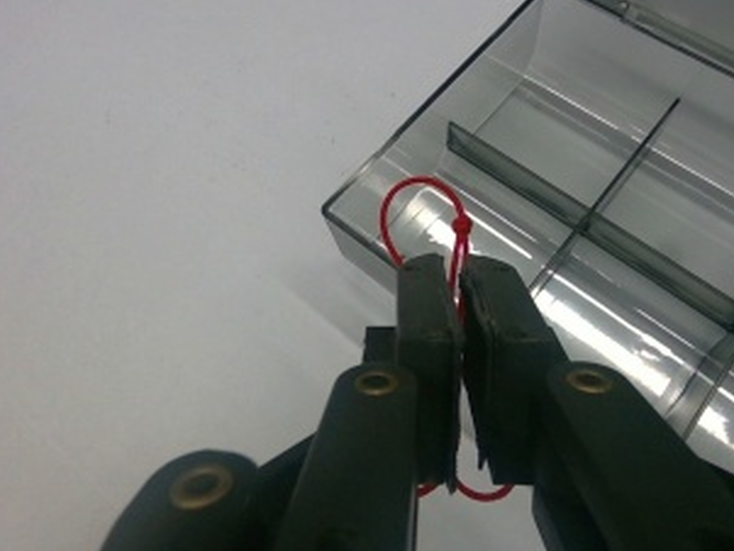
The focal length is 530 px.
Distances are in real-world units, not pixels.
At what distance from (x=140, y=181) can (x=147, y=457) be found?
0.111m

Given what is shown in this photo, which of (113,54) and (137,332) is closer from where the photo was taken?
(137,332)

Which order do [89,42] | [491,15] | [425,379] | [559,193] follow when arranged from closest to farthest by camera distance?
1. [425,379]
2. [559,193]
3. [491,15]
4. [89,42]

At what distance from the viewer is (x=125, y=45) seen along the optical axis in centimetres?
25.9

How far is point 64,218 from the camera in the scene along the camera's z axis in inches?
8.87

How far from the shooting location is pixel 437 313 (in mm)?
84

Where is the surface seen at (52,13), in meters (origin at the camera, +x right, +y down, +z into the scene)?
(-0.157, -0.131, 0.274)

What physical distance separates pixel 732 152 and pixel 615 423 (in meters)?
0.187

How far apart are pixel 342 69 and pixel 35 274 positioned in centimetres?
15.2

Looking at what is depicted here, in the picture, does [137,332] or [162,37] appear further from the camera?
[162,37]

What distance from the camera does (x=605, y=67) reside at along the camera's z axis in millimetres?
201

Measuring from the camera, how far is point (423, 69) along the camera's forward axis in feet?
0.760

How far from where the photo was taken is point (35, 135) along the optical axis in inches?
9.62

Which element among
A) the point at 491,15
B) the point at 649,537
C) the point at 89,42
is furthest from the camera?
the point at 89,42

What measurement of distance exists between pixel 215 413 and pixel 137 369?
3.4cm

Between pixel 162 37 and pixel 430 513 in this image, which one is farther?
pixel 162 37

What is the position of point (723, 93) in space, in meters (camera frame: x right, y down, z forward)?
(0.123, -0.063, 0.172)

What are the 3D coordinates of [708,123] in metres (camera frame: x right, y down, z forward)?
(0.129, -0.058, 0.189)

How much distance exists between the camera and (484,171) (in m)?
0.203

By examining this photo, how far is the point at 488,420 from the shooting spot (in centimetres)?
7.7

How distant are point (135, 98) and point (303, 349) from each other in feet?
0.476

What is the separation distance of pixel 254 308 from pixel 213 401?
3.5cm

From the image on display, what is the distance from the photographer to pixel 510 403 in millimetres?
75
